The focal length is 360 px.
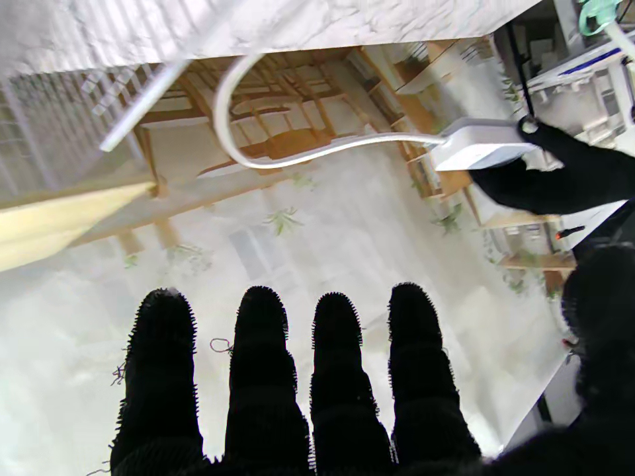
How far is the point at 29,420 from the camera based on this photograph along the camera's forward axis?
50.6 centimetres

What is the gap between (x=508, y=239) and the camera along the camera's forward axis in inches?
44.58

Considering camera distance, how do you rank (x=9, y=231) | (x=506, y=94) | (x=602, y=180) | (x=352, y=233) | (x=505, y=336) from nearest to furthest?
1. (x=9, y=231)
2. (x=602, y=180)
3. (x=352, y=233)
4. (x=505, y=336)
5. (x=506, y=94)

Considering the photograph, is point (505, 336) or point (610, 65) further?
point (610, 65)

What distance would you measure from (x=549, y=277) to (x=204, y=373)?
1.146 metres

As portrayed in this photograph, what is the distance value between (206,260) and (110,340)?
0.608ft

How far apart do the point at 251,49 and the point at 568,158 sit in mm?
422

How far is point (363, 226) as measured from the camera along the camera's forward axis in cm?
83.4

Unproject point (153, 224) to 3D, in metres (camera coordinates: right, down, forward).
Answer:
(-0.276, -0.023, 0.638)

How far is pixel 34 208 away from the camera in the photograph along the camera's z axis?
0.633 feet

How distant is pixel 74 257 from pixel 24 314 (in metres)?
0.097

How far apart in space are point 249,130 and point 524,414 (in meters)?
1.007

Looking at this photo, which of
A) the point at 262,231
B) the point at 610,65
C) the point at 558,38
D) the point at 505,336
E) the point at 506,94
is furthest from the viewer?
the point at 610,65

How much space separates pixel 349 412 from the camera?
10.2 centimetres

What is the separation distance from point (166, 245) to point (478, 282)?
2.625 feet

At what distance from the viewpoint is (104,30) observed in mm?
366

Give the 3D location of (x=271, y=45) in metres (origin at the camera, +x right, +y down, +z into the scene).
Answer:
(-0.063, -0.271, 0.518)

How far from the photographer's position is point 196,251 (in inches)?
25.71

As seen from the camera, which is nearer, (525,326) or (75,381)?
(75,381)

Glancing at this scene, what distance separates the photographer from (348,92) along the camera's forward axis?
38.56 inches

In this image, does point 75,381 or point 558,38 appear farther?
point 558,38

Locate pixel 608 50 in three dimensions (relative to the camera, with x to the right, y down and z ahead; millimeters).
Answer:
(1776, -1146, 2050)

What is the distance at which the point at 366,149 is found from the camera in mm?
917
